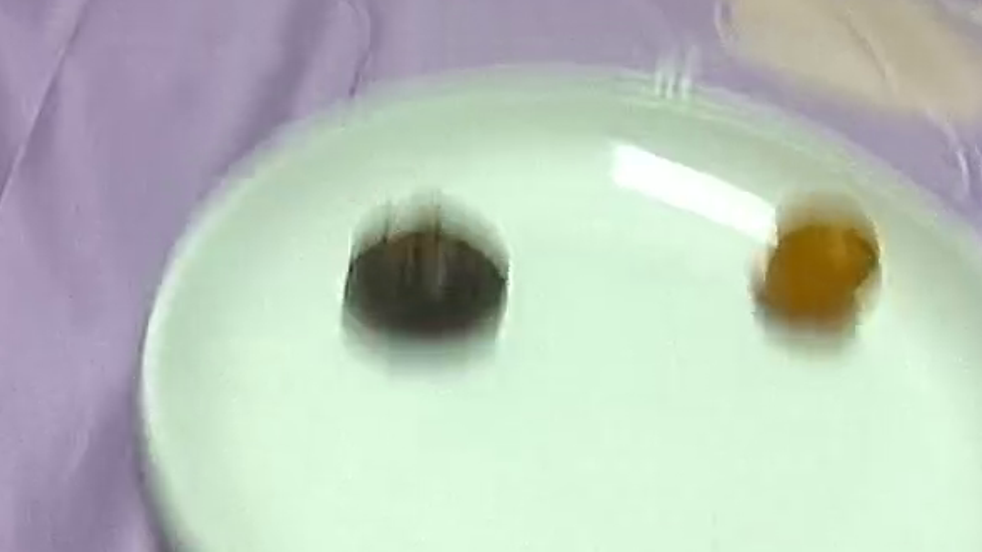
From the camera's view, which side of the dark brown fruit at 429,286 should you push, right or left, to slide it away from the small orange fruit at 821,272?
Right
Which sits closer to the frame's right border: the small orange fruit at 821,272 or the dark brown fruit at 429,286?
The small orange fruit
